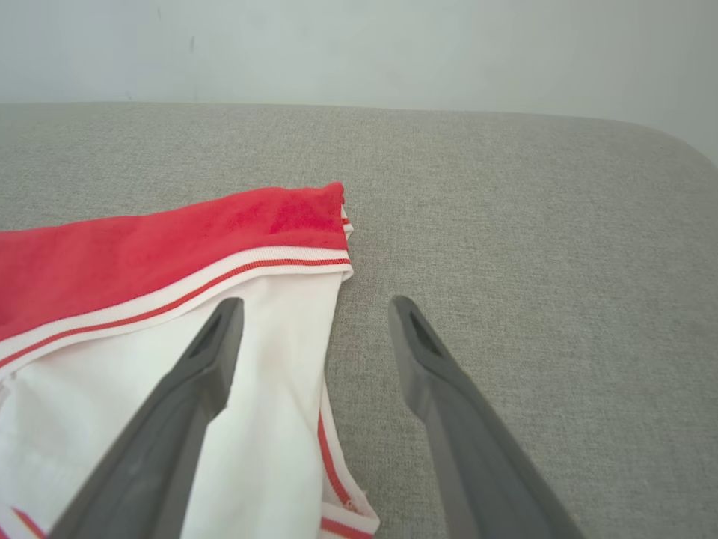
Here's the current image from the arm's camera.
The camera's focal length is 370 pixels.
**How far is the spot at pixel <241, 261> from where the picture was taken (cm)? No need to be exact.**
16 cm

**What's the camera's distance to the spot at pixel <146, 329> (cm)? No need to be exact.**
15 cm

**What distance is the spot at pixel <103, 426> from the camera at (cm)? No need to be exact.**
12 cm

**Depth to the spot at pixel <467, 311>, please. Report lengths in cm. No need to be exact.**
18 cm

